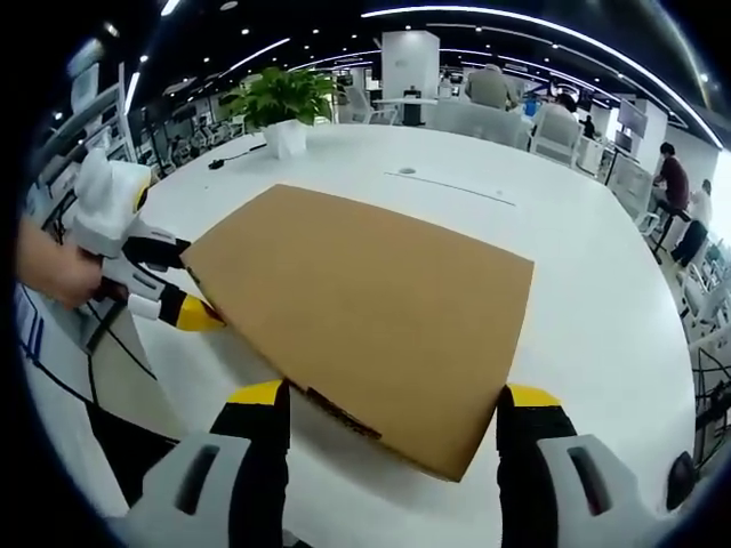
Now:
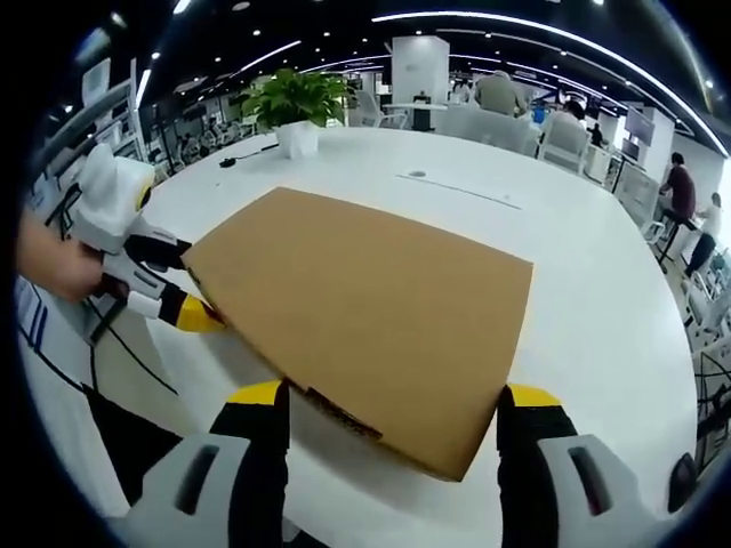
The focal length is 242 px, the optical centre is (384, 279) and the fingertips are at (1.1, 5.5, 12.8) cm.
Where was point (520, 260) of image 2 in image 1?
[520, 258]
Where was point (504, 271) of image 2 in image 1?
[503, 269]
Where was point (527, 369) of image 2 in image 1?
[526, 368]
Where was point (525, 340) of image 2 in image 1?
[525, 340]
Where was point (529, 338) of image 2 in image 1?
[528, 337]
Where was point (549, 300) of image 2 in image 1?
[547, 299]
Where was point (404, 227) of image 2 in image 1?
[403, 224]
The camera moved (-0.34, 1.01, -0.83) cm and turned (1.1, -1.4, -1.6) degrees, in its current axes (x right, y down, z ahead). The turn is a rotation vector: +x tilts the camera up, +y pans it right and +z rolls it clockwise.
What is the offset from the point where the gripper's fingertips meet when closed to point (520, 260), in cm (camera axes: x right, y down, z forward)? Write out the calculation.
Match in image 1: (520, 258)
Lens distortion: too large to triangulate
Depth ≈ 15.3 cm
Right of the camera ≈ 9.7 cm
Down from the camera ≈ -1.3 cm
From the fingertips = (right, down, depth) - fingertips = (9.7, -1.3, 15.3) - (1.1, 5.5, 12.8) = (8.6, -6.8, 2.5) cm
Is that point where the fingertips would close? no
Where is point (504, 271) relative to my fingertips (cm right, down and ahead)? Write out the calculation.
Match in image 1: (503, 269)
Lens distortion: small
With the camera's turn undone = (503, 269) rotated by (-1.1, 1.4, 1.6) degrees = (511, 277)
Disparity in x = 511 - 504 = 7 px, too small to triangulate
Depth ≈ 14.6 cm
Right of the camera ≈ 7.9 cm
Down from the camera ≈ -0.5 cm
From the fingertips = (right, down, depth) - fingertips = (7.9, -0.5, 14.6) - (1.1, 5.5, 12.8) = (6.8, -6.0, 1.8) cm
Is that point where the fingertips would close? no
